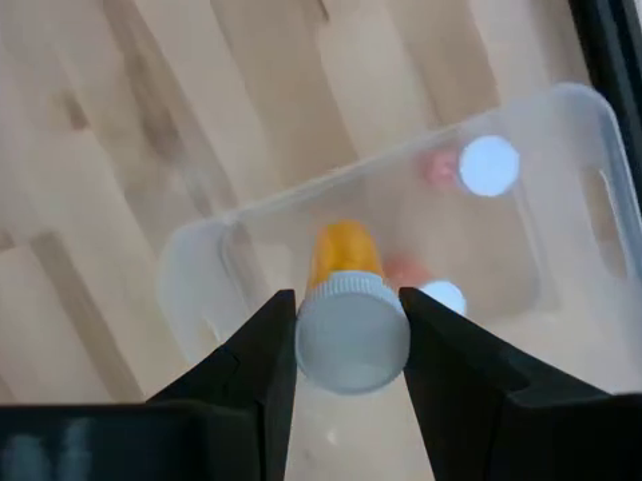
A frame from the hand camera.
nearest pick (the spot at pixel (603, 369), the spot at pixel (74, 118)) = spot at pixel (74, 118)
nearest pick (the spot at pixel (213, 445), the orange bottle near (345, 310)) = spot at pixel (213, 445)
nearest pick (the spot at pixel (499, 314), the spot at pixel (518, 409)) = spot at pixel (518, 409)
